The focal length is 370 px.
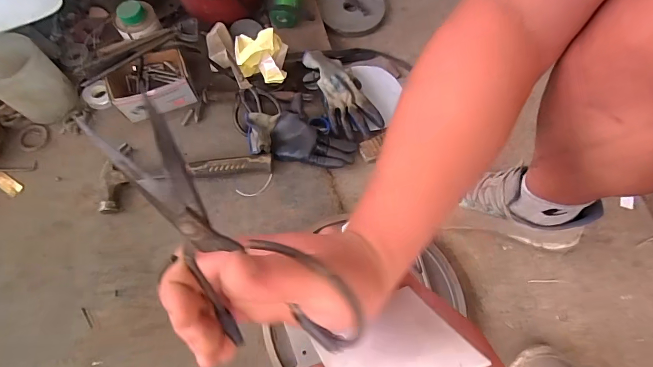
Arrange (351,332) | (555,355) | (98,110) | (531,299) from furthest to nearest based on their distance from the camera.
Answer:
1. (98,110)
2. (531,299)
3. (555,355)
4. (351,332)

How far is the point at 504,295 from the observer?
648mm

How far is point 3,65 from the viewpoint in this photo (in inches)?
28.91

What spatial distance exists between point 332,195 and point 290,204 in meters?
0.082

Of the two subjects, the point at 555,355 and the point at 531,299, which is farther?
the point at 531,299

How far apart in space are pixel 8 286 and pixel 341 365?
2.372ft

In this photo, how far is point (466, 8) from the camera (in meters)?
0.294

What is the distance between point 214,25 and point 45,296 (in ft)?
2.101

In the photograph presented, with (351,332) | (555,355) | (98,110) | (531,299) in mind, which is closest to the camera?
(351,332)

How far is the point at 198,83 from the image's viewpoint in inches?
32.45

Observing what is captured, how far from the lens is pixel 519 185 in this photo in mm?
560

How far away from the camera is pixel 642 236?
0.683 metres

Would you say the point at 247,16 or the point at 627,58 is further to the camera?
the point at 247,16

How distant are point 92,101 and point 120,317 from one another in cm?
46.3

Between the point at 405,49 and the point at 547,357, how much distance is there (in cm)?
67.7

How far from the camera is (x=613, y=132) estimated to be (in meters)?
0.296

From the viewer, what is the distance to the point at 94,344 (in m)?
0.626

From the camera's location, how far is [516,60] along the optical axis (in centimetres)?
28.8

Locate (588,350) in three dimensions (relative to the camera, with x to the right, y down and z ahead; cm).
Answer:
(42.7, 27.3, 60.6)

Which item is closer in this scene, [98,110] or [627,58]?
[627,58]

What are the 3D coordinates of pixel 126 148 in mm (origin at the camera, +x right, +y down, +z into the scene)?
(-406, -71, 755)

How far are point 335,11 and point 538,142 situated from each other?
648 millimetres

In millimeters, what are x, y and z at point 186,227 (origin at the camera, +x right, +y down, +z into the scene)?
(-76, 24, 202)
